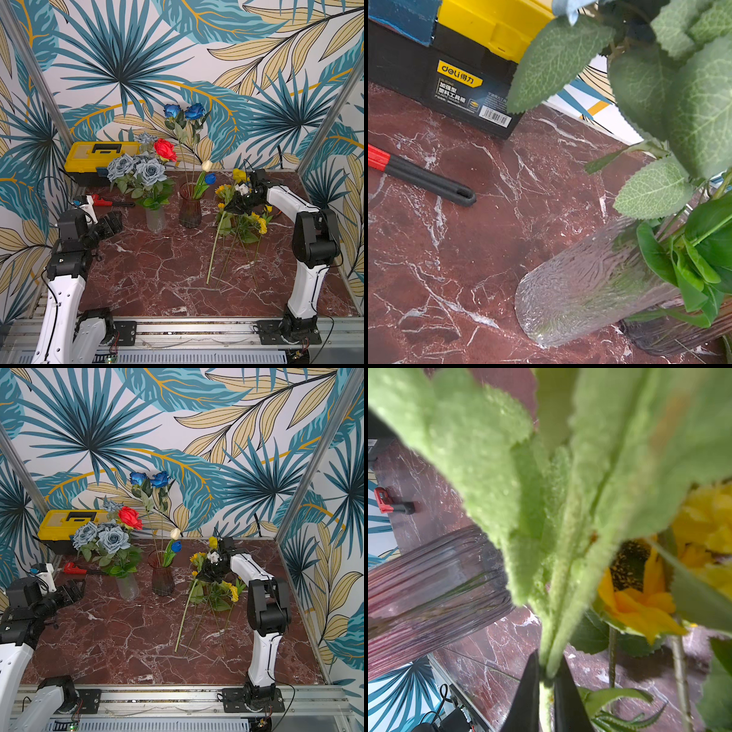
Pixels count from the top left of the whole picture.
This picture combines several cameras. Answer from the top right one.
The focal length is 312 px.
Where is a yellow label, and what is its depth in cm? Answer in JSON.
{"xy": [459, 74], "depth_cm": 37.9}
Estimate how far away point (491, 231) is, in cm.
39.1
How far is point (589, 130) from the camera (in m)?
0.58
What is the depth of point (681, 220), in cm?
22.3
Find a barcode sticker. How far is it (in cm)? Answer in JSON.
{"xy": [495, 115], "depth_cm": 42.5}
